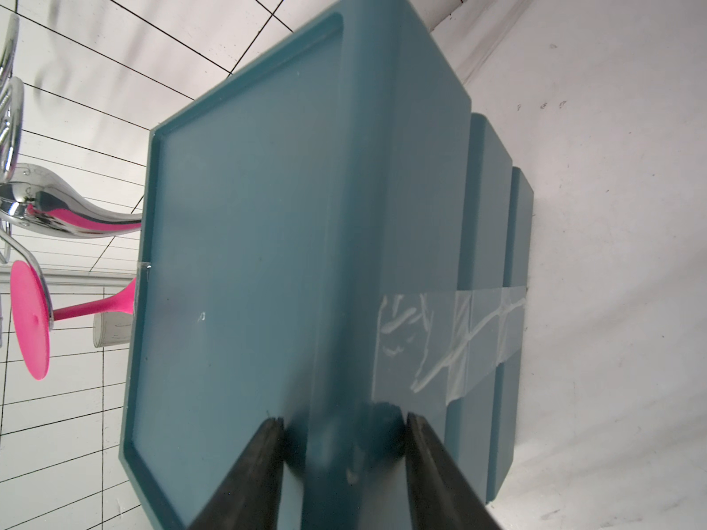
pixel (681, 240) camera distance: 20 cm.
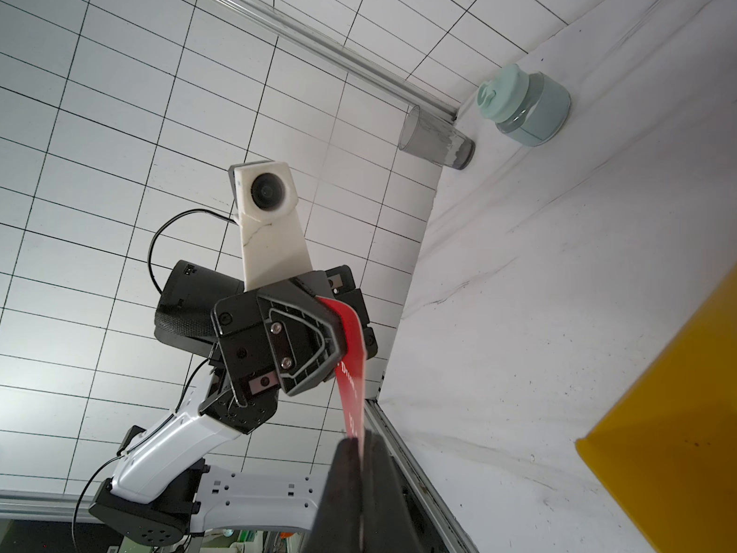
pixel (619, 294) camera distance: 33 cm.
